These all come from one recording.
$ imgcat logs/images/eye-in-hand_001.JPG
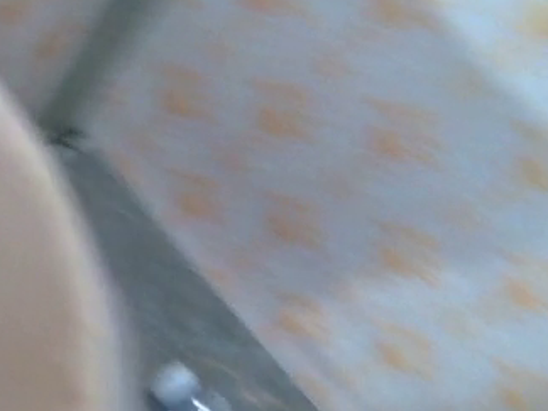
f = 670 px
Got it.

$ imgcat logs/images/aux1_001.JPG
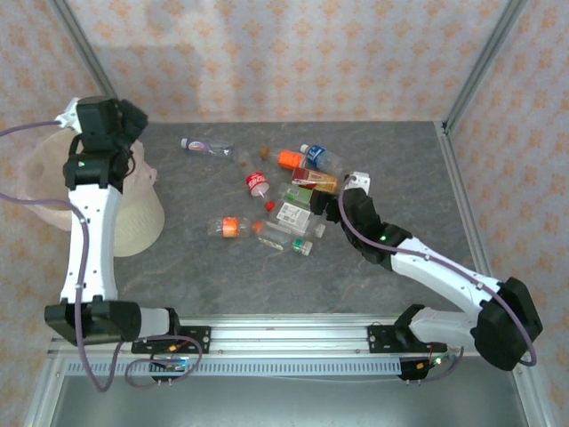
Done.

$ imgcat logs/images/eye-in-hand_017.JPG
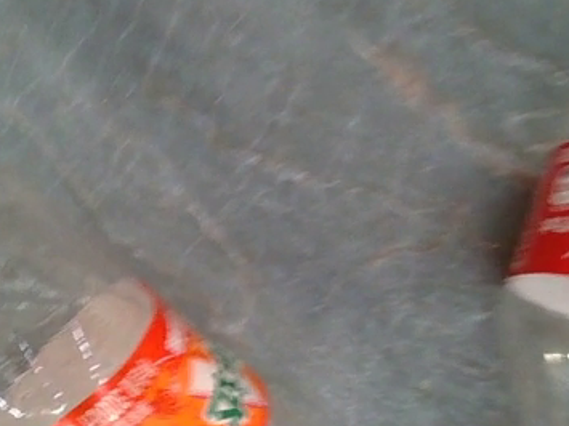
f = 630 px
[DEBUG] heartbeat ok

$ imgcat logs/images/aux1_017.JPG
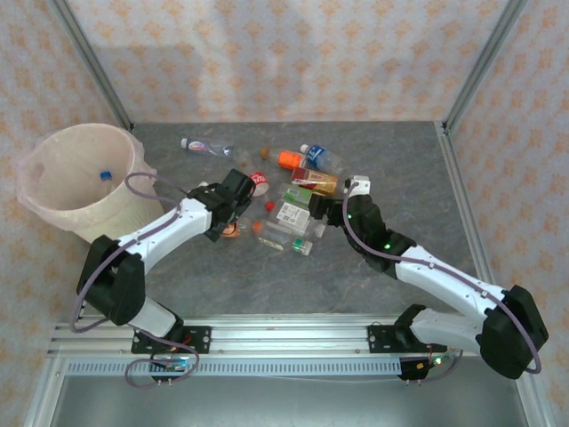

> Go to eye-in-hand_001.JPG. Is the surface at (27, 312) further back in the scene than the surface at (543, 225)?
No
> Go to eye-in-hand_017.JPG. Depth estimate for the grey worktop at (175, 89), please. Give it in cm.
19.2 cm
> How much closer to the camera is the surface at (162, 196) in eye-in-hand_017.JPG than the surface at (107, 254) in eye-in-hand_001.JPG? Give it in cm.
36.8 cm
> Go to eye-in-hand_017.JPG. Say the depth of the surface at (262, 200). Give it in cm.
20.0 cm
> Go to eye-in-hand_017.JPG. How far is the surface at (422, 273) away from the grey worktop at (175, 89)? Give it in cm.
10.3 cm
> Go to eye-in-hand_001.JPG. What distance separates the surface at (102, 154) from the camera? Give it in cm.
61.2 cm
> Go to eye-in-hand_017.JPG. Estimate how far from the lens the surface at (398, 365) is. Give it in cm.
21.5 cm
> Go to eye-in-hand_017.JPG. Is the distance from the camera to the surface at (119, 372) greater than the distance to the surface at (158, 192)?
No
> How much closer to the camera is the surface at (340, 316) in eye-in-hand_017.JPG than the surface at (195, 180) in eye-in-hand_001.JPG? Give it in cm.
38.8 cm
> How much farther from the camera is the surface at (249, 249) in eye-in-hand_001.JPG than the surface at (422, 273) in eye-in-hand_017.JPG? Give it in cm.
37.9 cm
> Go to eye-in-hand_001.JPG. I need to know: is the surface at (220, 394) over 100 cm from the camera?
No
